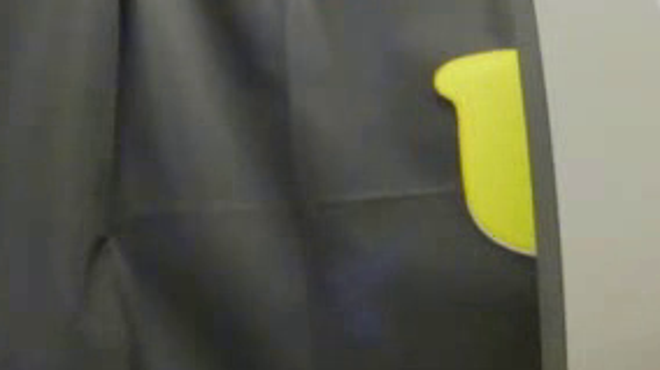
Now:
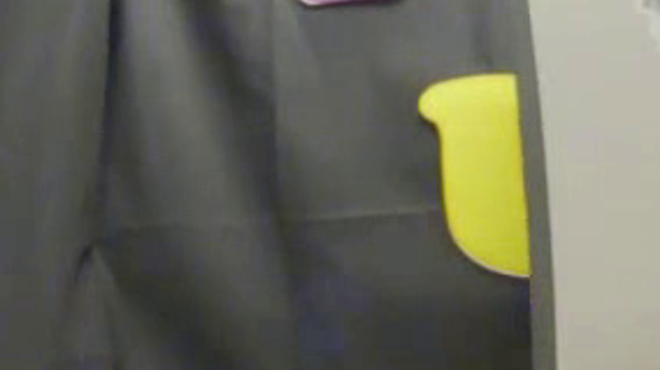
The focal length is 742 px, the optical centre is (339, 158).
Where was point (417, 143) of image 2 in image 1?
[433, 121]
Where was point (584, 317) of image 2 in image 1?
[593, 300]
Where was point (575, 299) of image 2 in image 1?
[582, 281]
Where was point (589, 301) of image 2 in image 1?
[597, 283]
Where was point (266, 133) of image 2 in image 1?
[279, 117]
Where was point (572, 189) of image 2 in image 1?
[576, 167]
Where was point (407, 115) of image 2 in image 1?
[423, 93]
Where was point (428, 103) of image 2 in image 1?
[443, 80]
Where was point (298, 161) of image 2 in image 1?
[313, 144]
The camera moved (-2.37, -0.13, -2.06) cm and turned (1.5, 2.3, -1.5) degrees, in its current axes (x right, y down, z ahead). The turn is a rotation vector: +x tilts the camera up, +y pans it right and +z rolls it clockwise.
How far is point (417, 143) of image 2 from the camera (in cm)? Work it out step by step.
Match in image 1: (433, 121)
Lens distortion: small
Corrected for the turn = (433, 121) rotated by (-1.5, -2.3, 1.5) degrees = (403, 143)
Disparity in x = 403 − 417 = -14 px
Pixels from centre = 403 − 339 = 64 px
Depth = (focal length × move right − pixels from centre × move ahead) ÷ disparity = (742 × (-2.37) − 64 × (-2.06)) ÷ (-14) = (-1758.54 − (-131.84)) ÷ (-14) = -1626.7 ÷ (-14) = 116.2 cm
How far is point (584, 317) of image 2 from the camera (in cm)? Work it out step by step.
Match in image 1: (593, 300)
Lens distortion: too large to triangulate
Depth ≈ 51.0 cm
